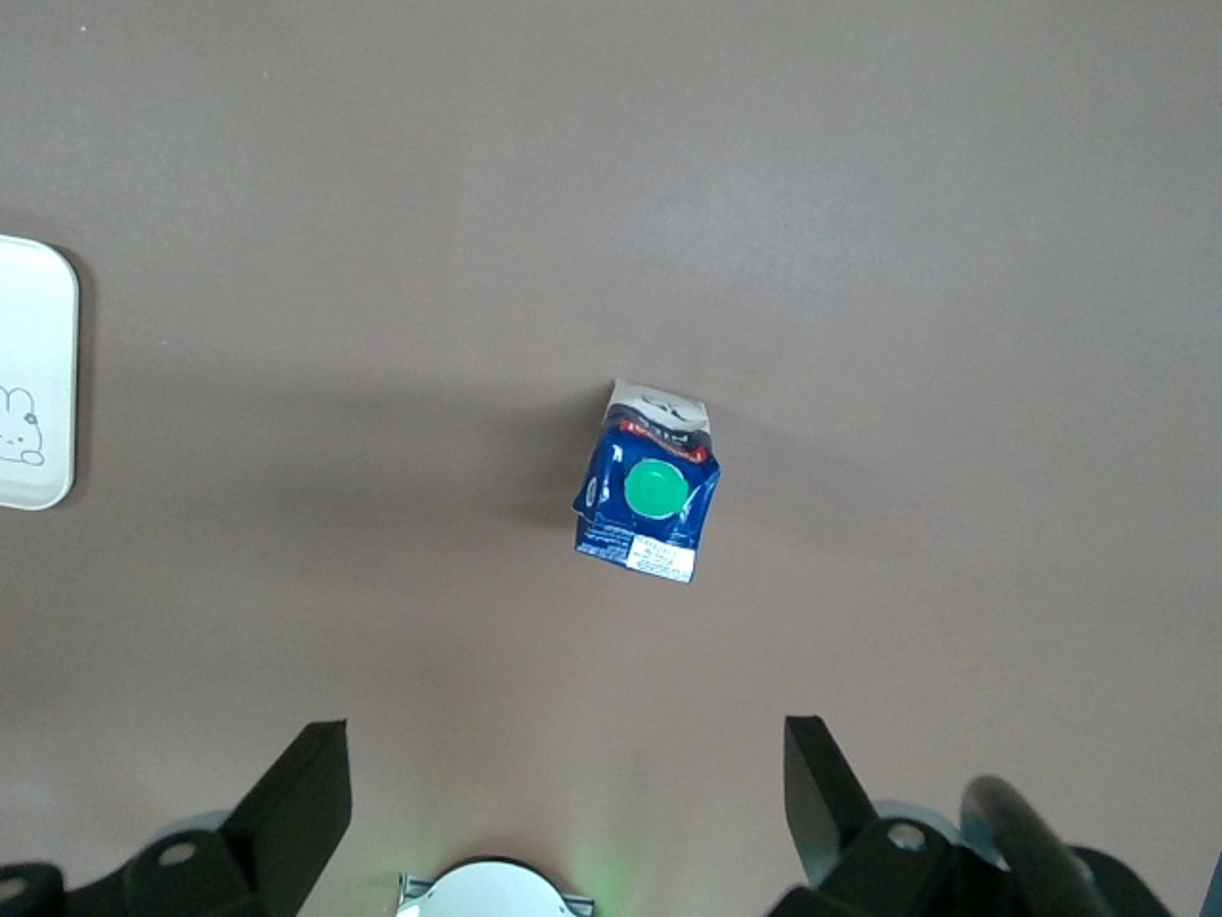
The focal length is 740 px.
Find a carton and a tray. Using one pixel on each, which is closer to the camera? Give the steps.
Carton: pixel (650, 505), depth ≈ 41.1 cm
Tray: pixel (37, 384), depth ≈ 59.8 cm
Compare the depths: 41.1 < 59.8
Closer to the camera: carton
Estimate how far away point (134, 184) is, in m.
0.571
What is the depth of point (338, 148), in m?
0.564
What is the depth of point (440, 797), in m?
0.682
